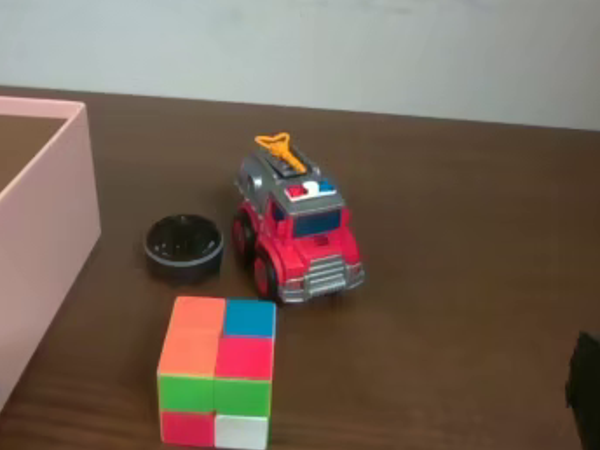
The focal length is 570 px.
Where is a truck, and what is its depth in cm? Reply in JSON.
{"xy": [293, 234], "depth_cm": 34.2}
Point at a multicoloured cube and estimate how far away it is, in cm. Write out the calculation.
Pixel: (220, 344)
Endpoints: (209, 445), (220, 299)
Size in pixels = √((220 − 209)² + (445 − 299)²) = 146 px
Physical size ≈ 6.7 cm
Depth = focal length × physical size / size in pixels = 570 × 6.7 / 146 = 26.2 cm
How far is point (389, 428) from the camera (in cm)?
28.1
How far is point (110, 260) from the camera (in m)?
0.385
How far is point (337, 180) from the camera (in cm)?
49.2
